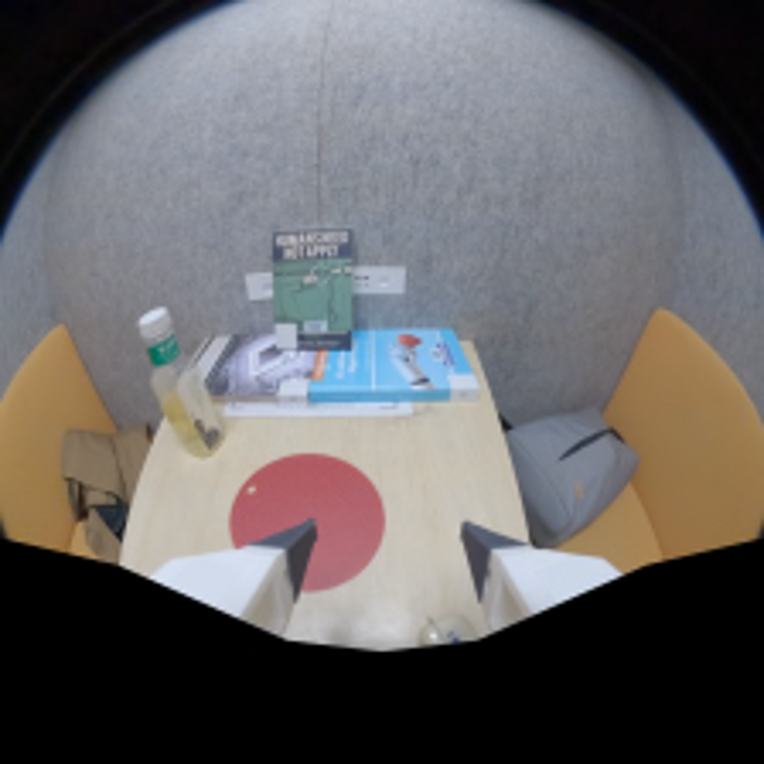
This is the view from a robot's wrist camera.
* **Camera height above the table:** 30.2 cm
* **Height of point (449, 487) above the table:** 0.0 cm
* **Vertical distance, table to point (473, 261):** 17.2 cm
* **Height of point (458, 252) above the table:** 18.6 cm
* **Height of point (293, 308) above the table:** 9.7 cm
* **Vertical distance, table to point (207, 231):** 25.1 cm
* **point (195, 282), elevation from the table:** 15.2 cm
